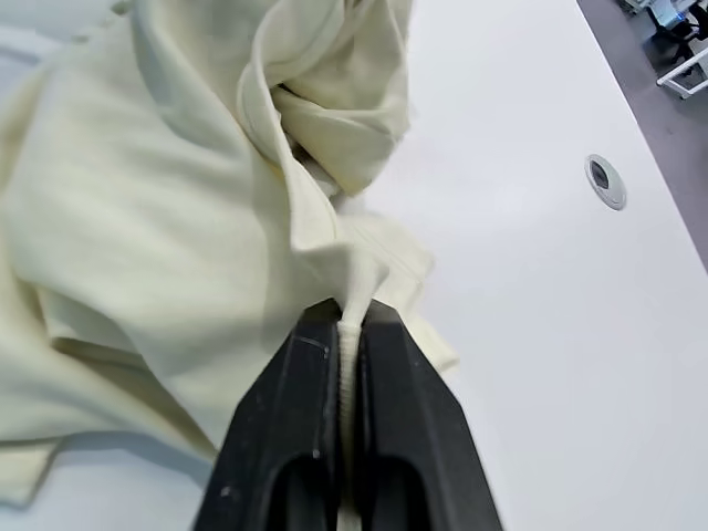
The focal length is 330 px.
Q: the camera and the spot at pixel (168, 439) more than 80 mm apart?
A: yep
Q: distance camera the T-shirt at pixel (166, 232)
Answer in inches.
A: 4.5 in
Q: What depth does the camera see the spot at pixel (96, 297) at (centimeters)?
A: 10.2 cm
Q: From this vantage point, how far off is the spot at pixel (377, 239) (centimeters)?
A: 18.7 cm
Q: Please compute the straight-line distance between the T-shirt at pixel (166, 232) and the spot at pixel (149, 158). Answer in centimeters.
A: 3.3 cm
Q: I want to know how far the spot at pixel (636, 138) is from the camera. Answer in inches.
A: 14.3 in
